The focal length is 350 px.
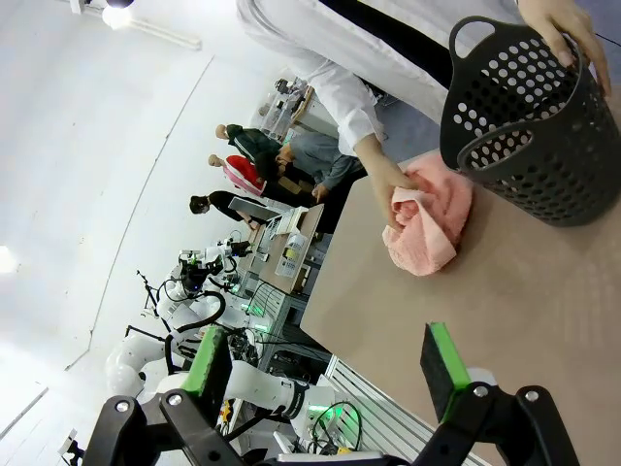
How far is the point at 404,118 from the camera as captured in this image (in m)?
3.350

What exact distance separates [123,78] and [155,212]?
5.284 feet

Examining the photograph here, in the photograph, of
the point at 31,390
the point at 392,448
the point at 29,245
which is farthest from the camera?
the point at 29,245

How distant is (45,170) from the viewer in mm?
3033

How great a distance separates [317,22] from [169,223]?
3.410m

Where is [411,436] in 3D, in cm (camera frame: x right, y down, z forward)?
(23.0, 45.5, 69.8)

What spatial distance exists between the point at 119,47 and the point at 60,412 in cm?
399.9

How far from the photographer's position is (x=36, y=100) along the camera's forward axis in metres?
2.886

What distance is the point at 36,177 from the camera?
2.995m

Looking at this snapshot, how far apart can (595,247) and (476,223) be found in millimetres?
265

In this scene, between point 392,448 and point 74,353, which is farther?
point 74,353

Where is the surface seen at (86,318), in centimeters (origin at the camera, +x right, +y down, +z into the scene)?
(-252.1, 89.9, 330.0)

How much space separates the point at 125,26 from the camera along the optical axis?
317.8 cm

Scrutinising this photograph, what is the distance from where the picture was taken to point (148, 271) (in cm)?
356.5

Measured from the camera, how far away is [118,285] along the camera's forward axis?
3.444 m

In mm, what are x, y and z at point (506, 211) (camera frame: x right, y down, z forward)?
(340, -48, 547)

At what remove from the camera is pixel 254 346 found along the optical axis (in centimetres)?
211.8

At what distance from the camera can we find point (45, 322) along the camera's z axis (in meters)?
3.101

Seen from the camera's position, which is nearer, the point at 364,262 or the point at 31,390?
the point at 364,262

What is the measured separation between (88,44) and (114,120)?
108.7cm

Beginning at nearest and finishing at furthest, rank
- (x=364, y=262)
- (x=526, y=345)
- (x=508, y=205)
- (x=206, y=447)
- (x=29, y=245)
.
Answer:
(x=206, y=447) < (x=526, y=345) < (x=508, y=205) < (x=364, y=262) < (x=29, y=245)

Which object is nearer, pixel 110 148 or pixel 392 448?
pixel 392 448

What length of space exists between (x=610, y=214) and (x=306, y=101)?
138.47 inches
